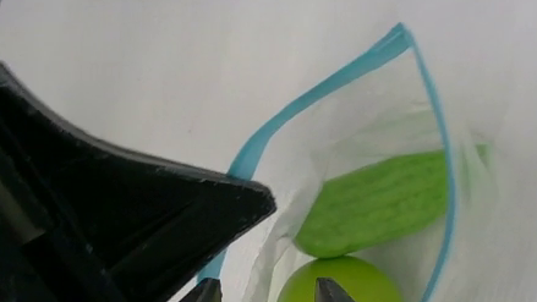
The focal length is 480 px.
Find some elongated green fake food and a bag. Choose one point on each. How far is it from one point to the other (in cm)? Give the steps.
Elongated green fake food: pixel (383, 202), depth ≈ 28.8 cm
Bag: pixel (372, 114), depth ≈ 34.9 cm
Gap in the image plane ≈ 6.7 cm
Depth gap = 34.9 - 28.8 = 6.1 cm
Straight-line distance = √(gap in the image plane² + depth gap²) = √(6.7² + 6.1²) = 9.1 cm
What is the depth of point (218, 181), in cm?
19.8
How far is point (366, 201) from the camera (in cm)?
28.8
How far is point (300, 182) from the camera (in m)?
0.371
